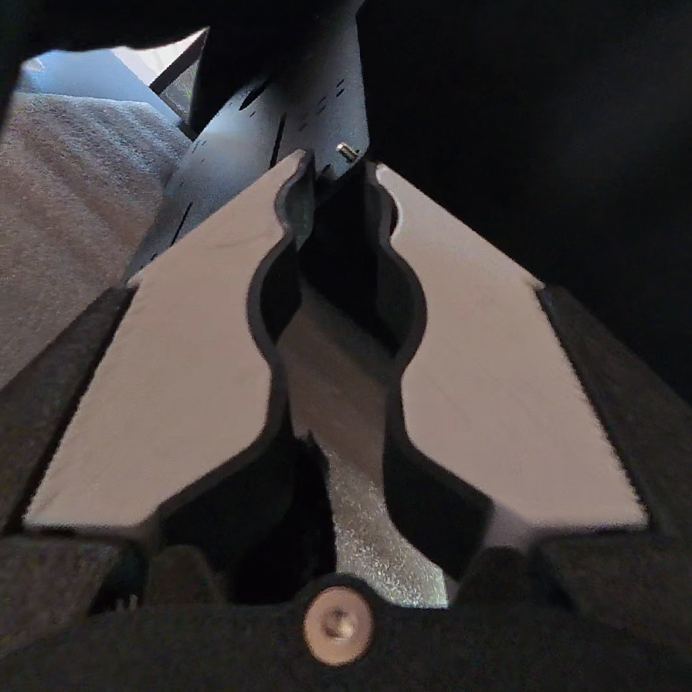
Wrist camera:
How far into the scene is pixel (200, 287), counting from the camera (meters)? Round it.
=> roughly 0.09 meters
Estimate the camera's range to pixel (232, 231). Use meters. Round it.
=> roughly 0.10 meters
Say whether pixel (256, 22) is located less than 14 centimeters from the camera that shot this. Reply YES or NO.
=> NO
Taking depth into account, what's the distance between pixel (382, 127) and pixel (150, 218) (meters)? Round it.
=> roughly 0.12 meters
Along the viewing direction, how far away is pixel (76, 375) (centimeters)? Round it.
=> roughly 8 centimeters
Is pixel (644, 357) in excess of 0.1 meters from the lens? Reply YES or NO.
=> YES
